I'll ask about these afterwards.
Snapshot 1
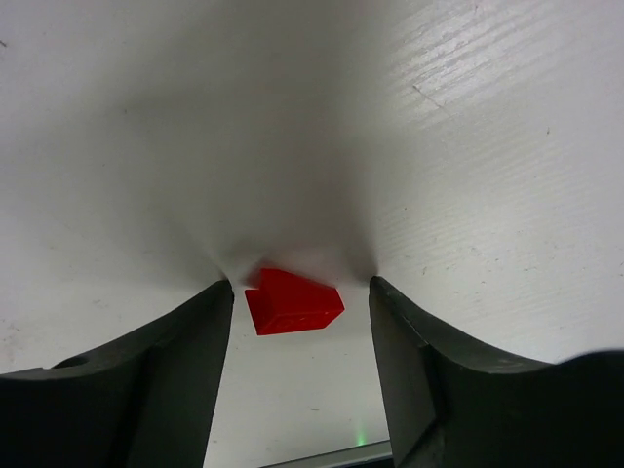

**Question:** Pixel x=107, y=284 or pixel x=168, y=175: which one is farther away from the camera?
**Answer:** Pixel x=107, y=284.

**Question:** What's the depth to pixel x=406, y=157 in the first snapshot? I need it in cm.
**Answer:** Approximately 11.2 cm.

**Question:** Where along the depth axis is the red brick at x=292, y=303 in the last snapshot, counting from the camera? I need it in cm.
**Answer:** Approximately 14.1 cm.

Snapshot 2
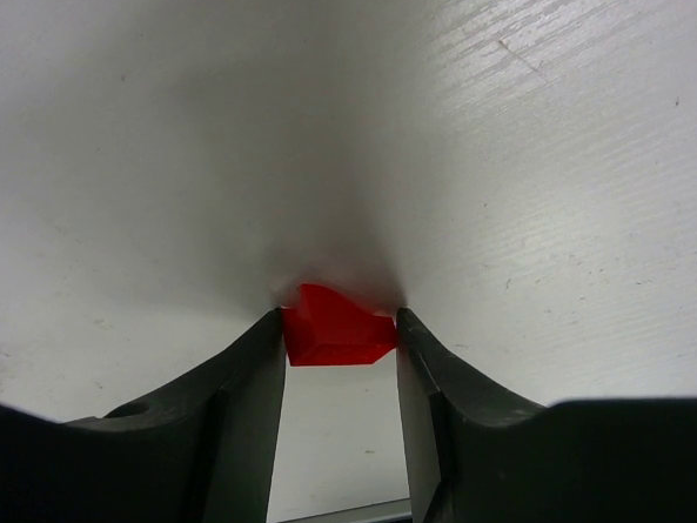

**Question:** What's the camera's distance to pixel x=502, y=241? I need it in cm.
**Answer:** Approximately 12.7 cm.

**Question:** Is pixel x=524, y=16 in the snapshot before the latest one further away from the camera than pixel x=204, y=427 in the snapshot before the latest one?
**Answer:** No.

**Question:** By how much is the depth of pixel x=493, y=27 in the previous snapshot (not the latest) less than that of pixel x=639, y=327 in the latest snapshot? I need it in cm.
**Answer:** 7.2 cm.

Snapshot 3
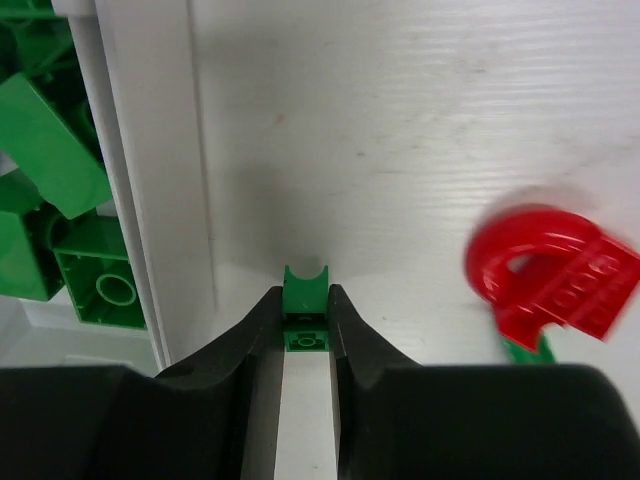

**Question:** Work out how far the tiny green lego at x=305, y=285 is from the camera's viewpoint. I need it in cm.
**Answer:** Approximately 13.9 cm.

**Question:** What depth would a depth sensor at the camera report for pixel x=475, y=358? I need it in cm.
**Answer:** Approximately 17.7 cm.

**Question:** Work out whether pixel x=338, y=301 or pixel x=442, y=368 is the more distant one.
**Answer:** Pixel x=338, y=301.

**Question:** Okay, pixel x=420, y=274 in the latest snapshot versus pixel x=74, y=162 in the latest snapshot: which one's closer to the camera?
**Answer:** Pixel x=74, y=162 in the latest snapshot.

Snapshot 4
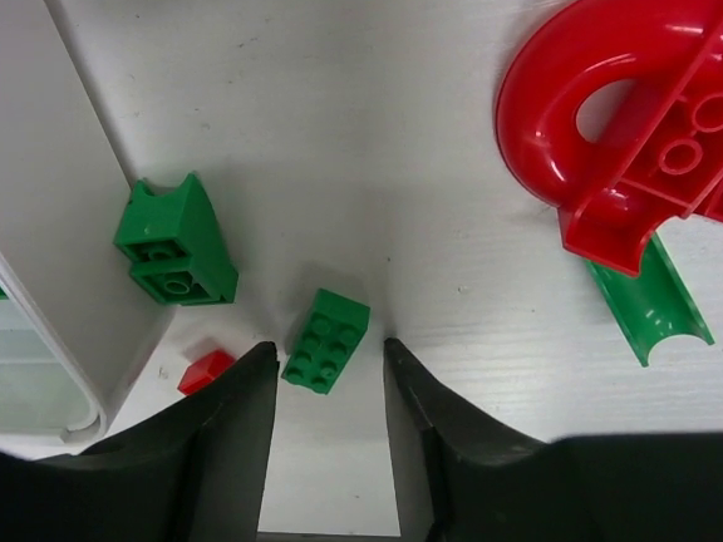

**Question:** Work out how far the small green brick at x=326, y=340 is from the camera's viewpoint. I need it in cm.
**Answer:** Approximately 13.8 cm.

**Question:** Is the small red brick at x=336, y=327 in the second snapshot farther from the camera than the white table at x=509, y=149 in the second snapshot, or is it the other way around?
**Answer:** The small red brick.

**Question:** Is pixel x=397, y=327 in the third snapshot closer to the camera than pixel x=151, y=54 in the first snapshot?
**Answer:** No.

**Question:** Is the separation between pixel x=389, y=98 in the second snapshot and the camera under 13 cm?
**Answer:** Yes.

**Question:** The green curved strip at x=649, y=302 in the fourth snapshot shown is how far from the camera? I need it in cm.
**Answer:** Approximately 11.5 cm.

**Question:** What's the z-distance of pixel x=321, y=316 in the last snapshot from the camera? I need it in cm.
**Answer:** Approximately 13.5 cm.

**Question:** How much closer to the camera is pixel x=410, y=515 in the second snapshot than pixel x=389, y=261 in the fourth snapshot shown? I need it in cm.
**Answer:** 3.1 cm.

